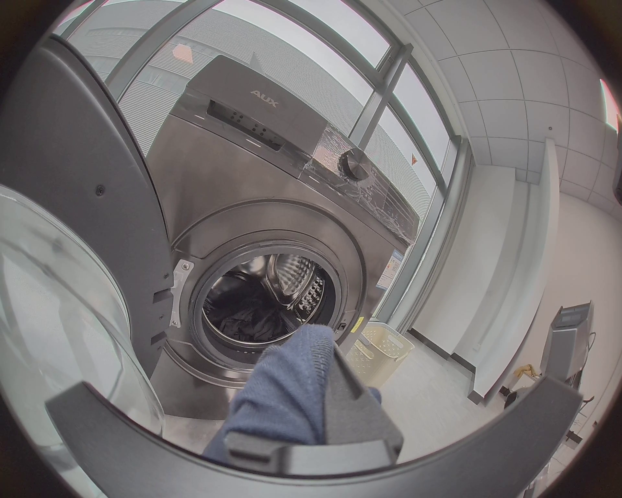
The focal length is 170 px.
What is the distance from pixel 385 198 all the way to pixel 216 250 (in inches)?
13.40

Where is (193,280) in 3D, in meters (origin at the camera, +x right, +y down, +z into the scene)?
(-0.187, 0.051, 0.232)

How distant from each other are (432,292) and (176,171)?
272.2 centimetres

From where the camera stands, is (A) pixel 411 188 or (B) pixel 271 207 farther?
(A) pixel 411 188

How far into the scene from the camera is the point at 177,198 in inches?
7.36

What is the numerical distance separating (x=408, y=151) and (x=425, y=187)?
1.906 ft

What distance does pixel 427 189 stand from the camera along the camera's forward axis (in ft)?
5.796

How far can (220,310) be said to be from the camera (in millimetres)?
498

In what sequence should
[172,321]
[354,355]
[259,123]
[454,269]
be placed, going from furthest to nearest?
[454,269]
[354,355]
[172,321]
[259,123]

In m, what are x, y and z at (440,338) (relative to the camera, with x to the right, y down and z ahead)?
(1.711, 1.199, 1.720)

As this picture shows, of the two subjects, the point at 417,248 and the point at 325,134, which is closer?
the point at 325,134

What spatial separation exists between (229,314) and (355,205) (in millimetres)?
472

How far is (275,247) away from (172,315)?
218 mm

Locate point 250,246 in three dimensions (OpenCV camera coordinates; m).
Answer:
(-0.095, -0.003, 0.256)

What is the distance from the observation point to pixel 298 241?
0.970ft

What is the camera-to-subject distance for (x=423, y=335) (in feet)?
6.214

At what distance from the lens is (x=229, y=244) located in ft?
0.804

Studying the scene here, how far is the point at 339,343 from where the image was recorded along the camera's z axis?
435 mm

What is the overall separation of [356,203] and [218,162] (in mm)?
240

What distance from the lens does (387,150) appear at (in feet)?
4.116

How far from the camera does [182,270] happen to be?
21.9 centimetres

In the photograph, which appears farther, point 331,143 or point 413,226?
point 413,226

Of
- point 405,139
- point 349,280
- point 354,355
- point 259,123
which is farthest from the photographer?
point 405,139
